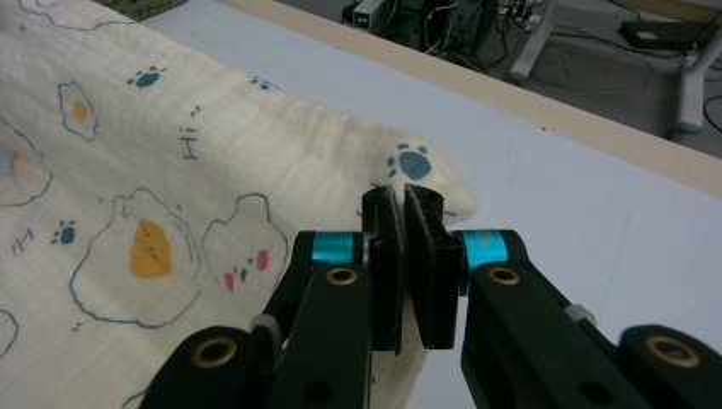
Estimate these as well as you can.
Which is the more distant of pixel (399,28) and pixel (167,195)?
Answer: Pixel (399,28) is the farther one.
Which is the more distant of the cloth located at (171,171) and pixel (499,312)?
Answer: The cloth located at (171,171) is the farther one.
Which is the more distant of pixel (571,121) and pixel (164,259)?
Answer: Pixel (571,121) is the farther one.
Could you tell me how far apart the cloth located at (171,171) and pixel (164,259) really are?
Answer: Looks like 48mm.
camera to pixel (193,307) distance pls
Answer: 179mm.
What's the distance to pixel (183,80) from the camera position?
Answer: Looks like 181mm.
